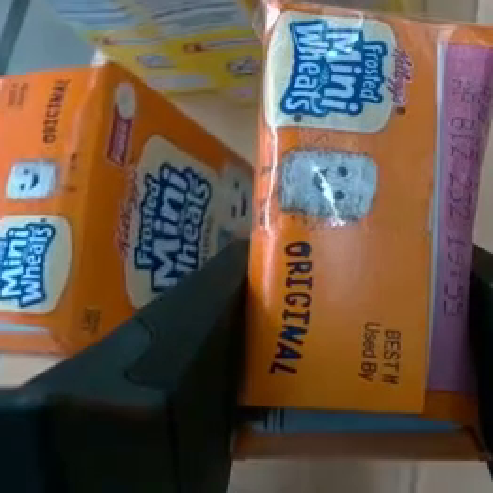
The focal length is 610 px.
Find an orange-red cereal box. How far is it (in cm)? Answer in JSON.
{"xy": [379, 79], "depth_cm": 9.6}
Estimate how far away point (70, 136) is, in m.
0.155
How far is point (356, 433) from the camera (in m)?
0.084
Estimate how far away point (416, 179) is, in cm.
9.0
